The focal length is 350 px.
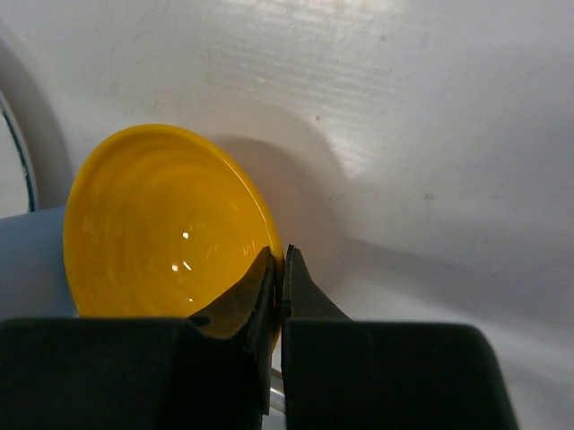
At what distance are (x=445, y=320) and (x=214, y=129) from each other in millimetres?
151

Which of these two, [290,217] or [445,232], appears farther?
[290,217]

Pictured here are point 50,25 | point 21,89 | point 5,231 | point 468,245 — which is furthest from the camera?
point 21,89

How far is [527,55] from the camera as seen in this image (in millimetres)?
126

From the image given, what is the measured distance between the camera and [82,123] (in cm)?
22.0

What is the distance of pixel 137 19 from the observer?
0.597 ft

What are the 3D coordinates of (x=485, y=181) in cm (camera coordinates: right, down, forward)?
(7.9, -1.3, 14.5)

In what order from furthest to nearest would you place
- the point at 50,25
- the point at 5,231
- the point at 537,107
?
the point at 50,25
the point at 5,231
the point at 537,107

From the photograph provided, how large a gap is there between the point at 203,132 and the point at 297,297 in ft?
0.416

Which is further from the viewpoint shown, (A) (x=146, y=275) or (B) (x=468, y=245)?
(A) (x=146, y=275)

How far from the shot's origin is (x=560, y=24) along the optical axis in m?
0.120

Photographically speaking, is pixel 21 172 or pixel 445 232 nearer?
pixel 445 232

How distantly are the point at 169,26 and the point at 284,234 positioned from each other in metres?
0.121

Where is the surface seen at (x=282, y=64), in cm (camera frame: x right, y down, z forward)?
(-0.5, -6.8, 16.1)

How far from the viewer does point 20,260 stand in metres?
0.172

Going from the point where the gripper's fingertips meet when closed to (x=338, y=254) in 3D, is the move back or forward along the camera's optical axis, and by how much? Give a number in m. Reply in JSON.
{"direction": "forward", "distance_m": 0.032}

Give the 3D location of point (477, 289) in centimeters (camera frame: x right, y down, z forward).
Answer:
(8.4, 3.5, 16.0)

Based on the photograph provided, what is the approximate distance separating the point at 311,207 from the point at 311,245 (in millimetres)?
21

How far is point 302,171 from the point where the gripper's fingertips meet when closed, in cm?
4.7

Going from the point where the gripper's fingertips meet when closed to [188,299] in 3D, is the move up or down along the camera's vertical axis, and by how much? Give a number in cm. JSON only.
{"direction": "down", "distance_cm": 3.0}

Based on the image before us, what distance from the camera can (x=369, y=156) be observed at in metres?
0.160

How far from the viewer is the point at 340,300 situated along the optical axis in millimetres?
190

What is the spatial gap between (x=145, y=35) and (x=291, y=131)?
0.095 metres

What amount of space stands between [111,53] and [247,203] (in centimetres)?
11.8

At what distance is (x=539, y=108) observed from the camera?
130 mm

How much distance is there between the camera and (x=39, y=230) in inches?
7.37

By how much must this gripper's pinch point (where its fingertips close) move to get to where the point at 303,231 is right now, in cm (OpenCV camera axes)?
(1.0, -0.9, 3.6)
